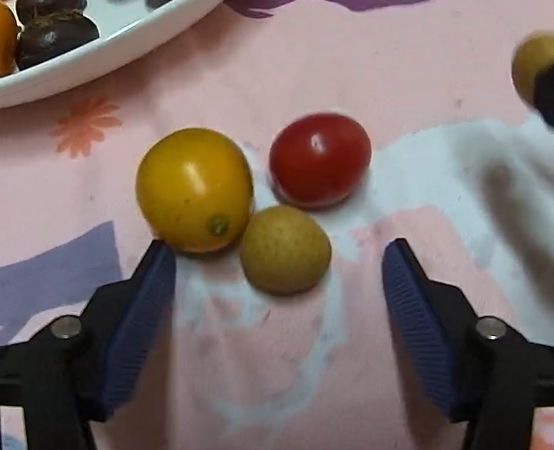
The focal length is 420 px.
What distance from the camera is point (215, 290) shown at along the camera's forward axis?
0.414ft

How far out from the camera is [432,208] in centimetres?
13.5

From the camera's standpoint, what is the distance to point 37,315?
4.87 inches

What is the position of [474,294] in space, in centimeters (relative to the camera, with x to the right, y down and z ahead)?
(6.2, 2.4, 12.1)

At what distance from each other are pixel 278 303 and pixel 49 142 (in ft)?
0.381

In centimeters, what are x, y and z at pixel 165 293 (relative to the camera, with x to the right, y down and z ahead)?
(-3.0, 2.0, 11.3)

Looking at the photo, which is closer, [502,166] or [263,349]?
[263,349]

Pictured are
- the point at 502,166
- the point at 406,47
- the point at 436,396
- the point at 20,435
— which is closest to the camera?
the point at 436,396

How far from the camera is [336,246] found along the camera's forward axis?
0.131 m

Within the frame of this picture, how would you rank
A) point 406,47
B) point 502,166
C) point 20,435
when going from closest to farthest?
point 20,435 < point 502,166 < point 406,47

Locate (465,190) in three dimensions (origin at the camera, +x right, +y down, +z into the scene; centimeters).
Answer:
(6.7, -1.0, 13.7)

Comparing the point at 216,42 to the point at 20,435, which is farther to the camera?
the point at 216,42

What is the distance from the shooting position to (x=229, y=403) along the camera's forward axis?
0.111 m

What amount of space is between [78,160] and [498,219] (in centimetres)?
15.8

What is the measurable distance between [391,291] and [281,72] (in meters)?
0.102

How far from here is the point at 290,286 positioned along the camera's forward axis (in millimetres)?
116

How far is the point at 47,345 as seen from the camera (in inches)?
2.80

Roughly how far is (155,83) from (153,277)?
10.0cm

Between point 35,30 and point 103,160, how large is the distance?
67 mm

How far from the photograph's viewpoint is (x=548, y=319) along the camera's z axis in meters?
0.113

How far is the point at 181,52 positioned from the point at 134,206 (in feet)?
0.259

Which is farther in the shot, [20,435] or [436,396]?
[20,435]

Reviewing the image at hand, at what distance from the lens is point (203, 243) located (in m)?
0.113
